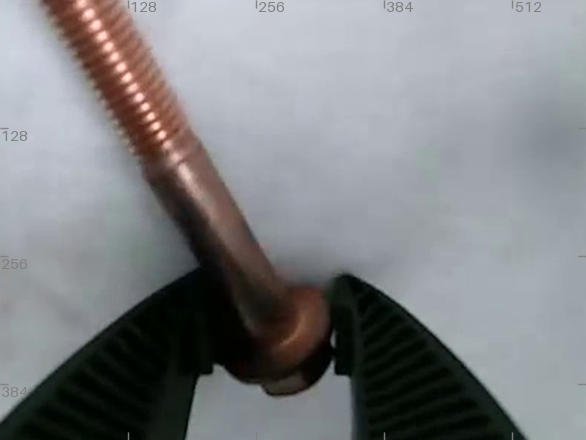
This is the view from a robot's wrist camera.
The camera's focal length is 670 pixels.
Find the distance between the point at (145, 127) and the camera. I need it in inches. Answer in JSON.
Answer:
{"answer_in": 4.3}
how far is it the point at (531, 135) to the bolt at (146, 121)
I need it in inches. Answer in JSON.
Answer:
{"answer_in": 2.8}
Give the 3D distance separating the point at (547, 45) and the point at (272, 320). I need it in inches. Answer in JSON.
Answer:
{"answer_in": 2.7}
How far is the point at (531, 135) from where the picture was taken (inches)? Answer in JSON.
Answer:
{"answer_in": 5.0}
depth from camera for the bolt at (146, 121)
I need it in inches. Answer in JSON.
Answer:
{"answer_in": 4.3}
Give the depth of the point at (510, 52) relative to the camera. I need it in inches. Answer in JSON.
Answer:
{"answer_in": 4.6}
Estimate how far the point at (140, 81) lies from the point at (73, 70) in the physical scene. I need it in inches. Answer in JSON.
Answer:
{"answer_in": 0.4}
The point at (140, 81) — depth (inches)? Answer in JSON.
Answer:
{"answer_in": 4.2}
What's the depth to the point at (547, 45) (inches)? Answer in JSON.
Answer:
{"answer_in": 4.6}
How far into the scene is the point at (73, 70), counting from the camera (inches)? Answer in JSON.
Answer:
{"answer_in": 4.2}
